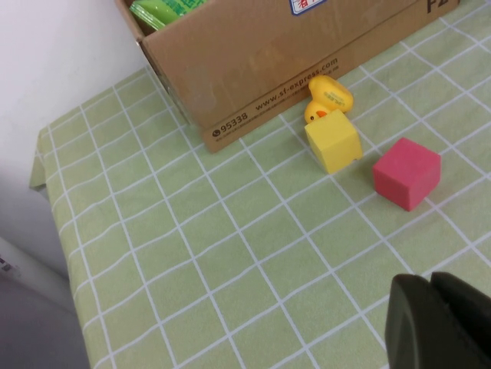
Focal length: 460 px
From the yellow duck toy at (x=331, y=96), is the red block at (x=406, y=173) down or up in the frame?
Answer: Down.
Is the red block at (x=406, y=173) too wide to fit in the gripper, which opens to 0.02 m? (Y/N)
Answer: Y.
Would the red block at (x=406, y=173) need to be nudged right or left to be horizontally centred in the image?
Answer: Left.
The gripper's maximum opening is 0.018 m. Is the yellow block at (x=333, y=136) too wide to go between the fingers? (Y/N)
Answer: Y.
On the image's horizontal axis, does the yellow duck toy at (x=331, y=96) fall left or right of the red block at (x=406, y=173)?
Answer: Left.
